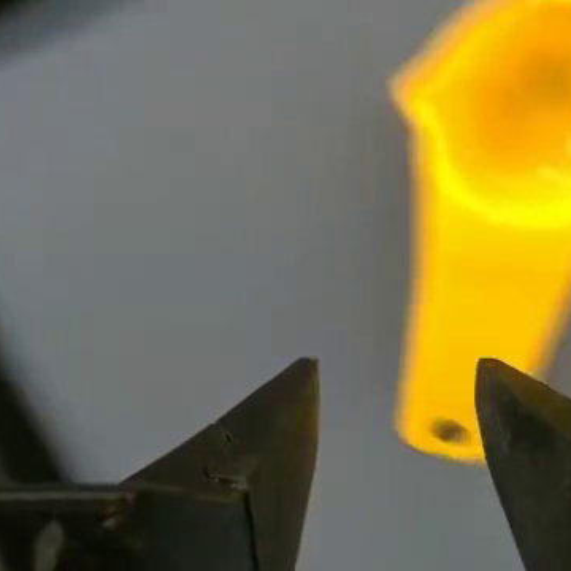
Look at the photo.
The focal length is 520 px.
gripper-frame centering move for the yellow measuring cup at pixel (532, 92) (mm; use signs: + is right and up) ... 35, 58
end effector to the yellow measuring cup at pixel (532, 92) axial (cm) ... 4
